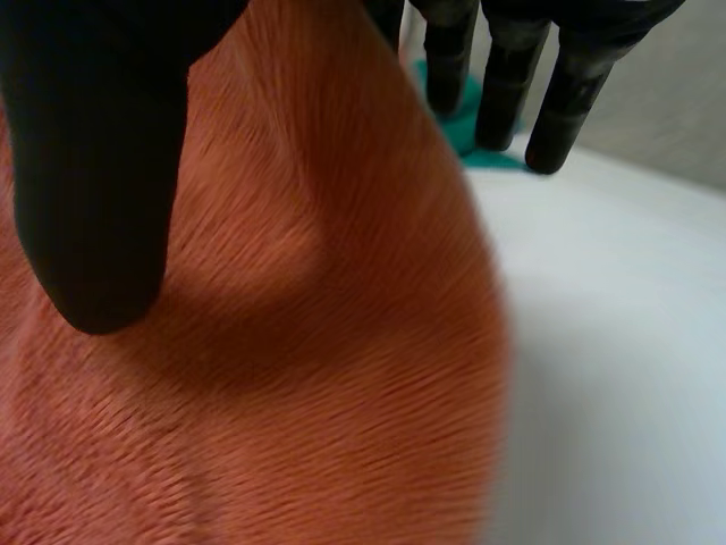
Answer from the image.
Q: Less than 140 cm from the camera: is that where point (576, 154) is? Answer yes or no.
A: yes
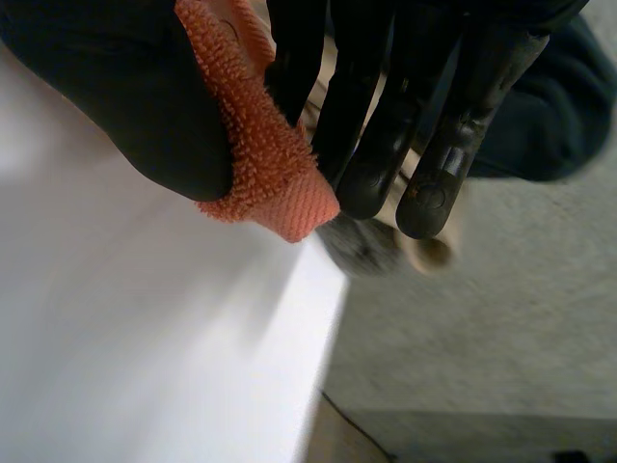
Q: Less than 25 cm from the camera: is that where point (590, 177) is? Answer yes or no.
A: no
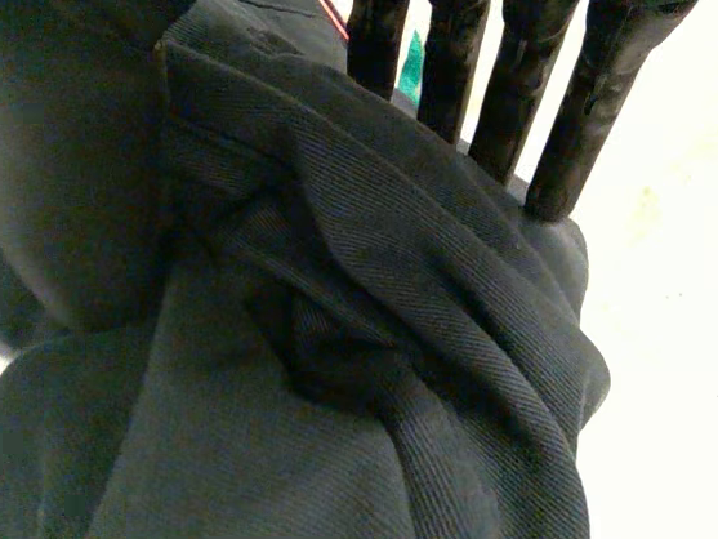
Q: Less than 20 cm from the camera: is that where point (698, 48) is? Answer yes or no.
A: no
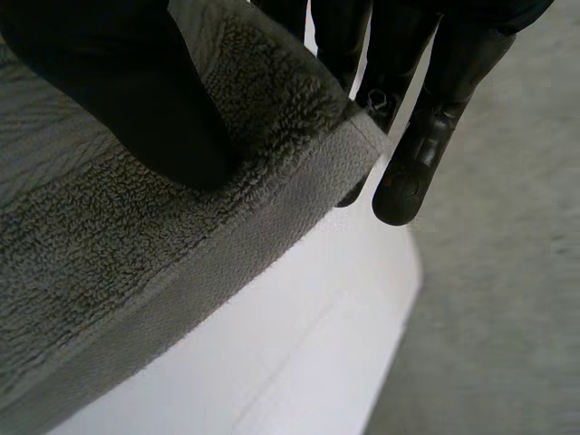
Q: Less than 20 cm from the camera: is that where point (258, 348) is? Answer yes or no.
A: no
